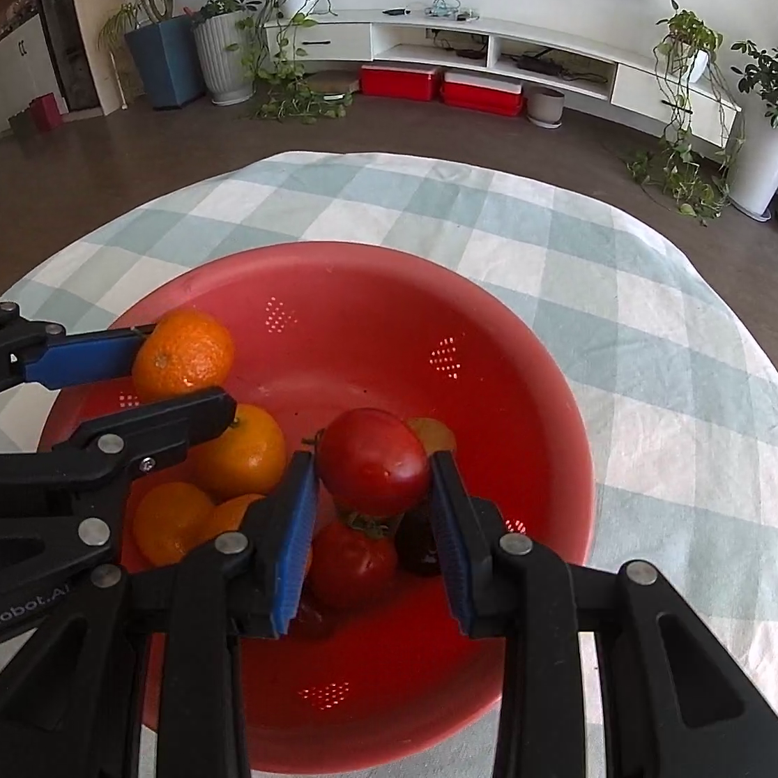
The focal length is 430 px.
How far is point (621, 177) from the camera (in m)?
1.284
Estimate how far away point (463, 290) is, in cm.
16.8
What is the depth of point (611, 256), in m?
0.269
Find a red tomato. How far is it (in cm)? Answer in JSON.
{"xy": [370, 461], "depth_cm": 10.8}
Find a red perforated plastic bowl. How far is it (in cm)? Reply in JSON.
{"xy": [335, 326], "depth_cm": 19.6}
